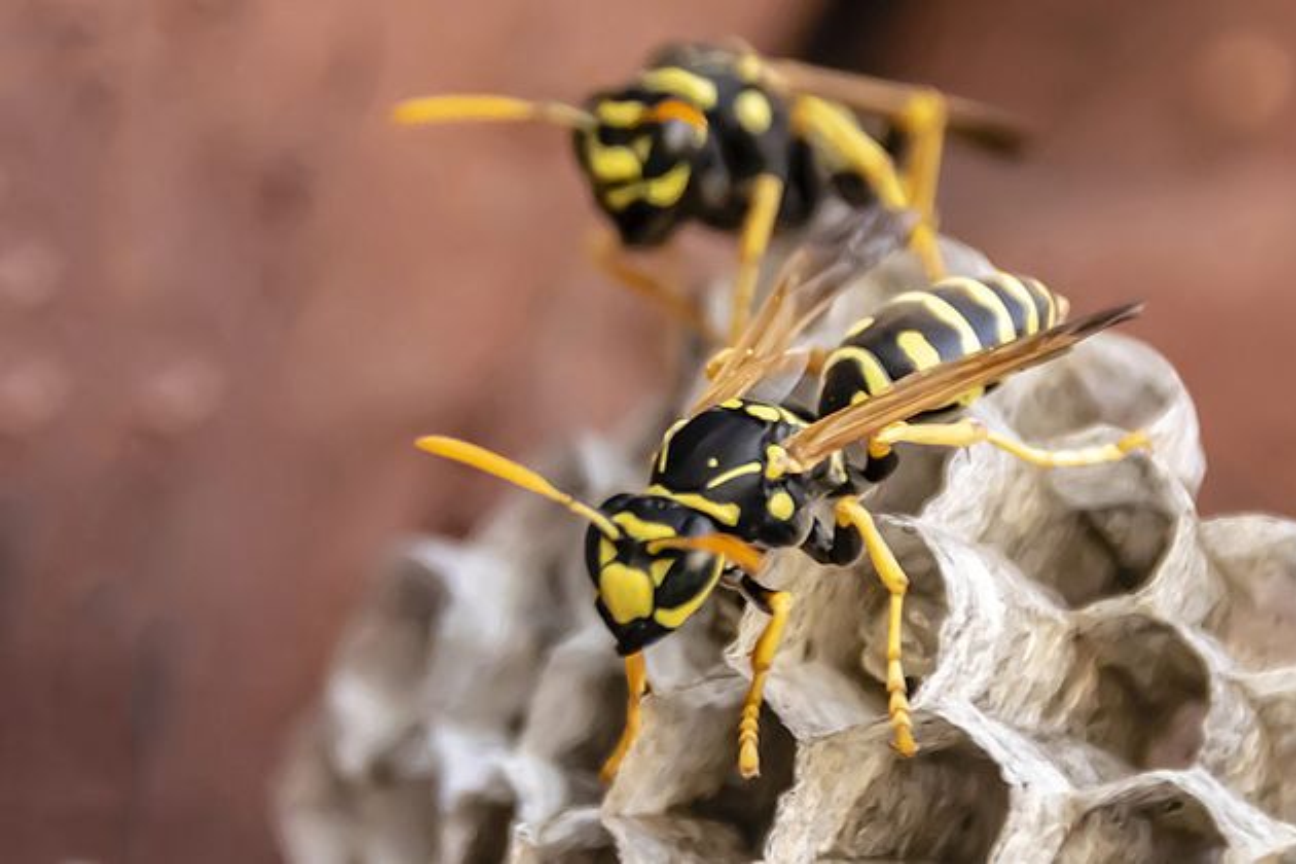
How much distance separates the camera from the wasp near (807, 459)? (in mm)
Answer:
About 54 mm
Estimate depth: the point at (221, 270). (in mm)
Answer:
About 71 mm
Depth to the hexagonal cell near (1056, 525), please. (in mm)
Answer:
About 57 mm
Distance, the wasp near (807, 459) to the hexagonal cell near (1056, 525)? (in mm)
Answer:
About 7 mm
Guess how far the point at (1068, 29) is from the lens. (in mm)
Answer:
About 76 mm
